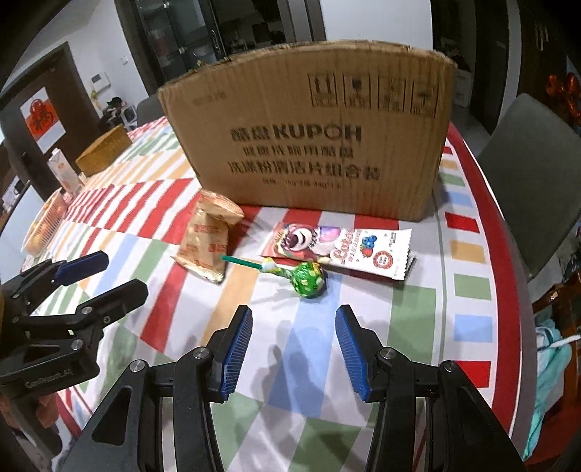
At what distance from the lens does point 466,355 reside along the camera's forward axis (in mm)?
116

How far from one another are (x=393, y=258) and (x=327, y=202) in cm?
8.7

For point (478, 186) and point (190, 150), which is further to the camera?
point (478, 186)

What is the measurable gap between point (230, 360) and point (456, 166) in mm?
329

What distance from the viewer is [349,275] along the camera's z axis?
6.87 inches

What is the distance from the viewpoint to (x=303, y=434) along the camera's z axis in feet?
0.367

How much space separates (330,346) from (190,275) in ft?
0.474

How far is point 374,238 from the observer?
15.4cm

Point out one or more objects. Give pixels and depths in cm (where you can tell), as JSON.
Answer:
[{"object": "gold box", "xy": [104, 149]}, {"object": "open cardboard box", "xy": [312, 131], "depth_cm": 14.2}, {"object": "flat pink-and-white candy packet", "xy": [338, 251], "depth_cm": 16.2}, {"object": "green lollipop", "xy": [307, 278], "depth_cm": 15.6}, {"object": "basket", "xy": [44, 227]}, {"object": "carton", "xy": [64, 174]}]

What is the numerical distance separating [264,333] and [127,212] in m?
0.320

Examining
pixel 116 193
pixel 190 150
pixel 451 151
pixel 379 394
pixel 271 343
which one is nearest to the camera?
pixel 379 394

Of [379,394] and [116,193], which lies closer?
[379,394]

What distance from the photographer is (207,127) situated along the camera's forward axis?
158 millimetres

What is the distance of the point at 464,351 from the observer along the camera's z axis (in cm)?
11.9

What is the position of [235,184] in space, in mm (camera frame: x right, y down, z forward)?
(-58, -65, 213)

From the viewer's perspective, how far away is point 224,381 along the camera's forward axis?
2.64 inches

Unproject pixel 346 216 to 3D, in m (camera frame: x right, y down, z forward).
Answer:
(0.050, -0.031, 0.207)

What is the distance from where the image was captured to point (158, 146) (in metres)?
0.448
